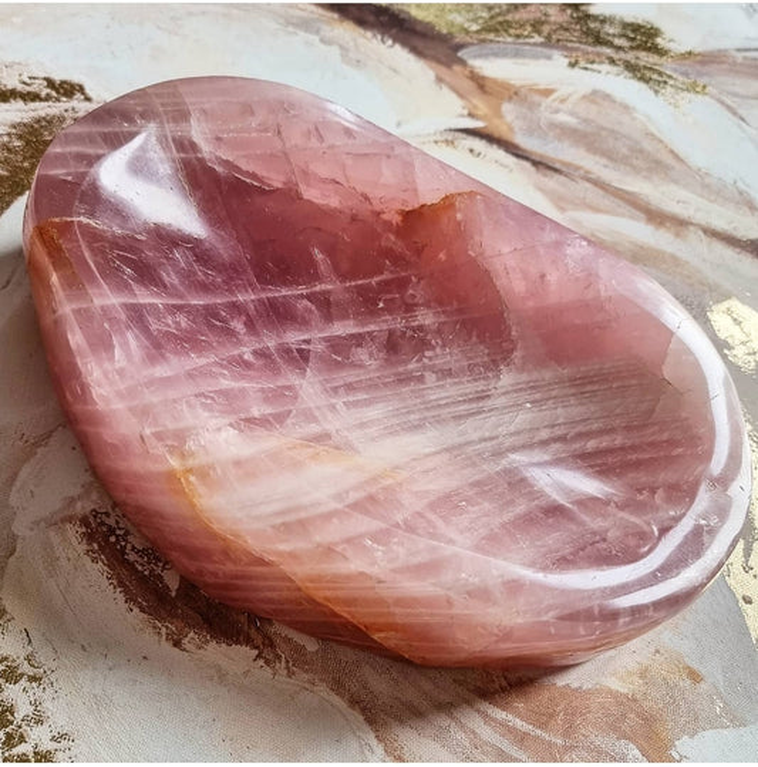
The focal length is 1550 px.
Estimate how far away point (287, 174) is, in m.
0.319
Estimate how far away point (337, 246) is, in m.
0.320
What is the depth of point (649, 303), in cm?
30.8
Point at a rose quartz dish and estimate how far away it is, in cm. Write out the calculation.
Position in the image: (377, 384)
Edges: (36, 191), (713, 572)
Span in the image = √((713 - 36)² + (572 - 191)²) = 777 px
Physical span ≈ 15.0 cm
Distance = focal length × physical span / span in the image = 1550 × 15.0 / 777 = 29.9 cm
